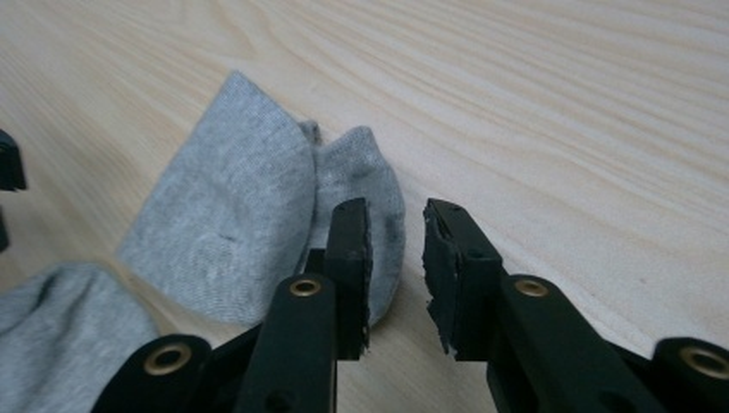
Q: Compare the depth of the spot at pixel 26,138 and the sock seen at 250,233; which is closer to the camera?
a: the sock seen at 250,233 b: the spot at pixel 26,138
A: a
Q: Along the viewing direction, how far away is the spot at pixel 355,66?
a: 89 mm b: 172 mm
A: b
Q: Give the depth of the spot at pixel 196,109 relative to the camera.
a: 115 mm b: 171 mm c: 77 mm
A: b
Q: quick check: the spot at pixel 339,246 or the spot at pixel 628,334 closer to cam?
a: the spot at pixel 628,334 b: the spot at pixel 339,246
A: b
Q: camera to the spot at pixel 640,265 distance pls
a: 852 mm b: 117 mm c: 226 mm d: 439 mm
A: b
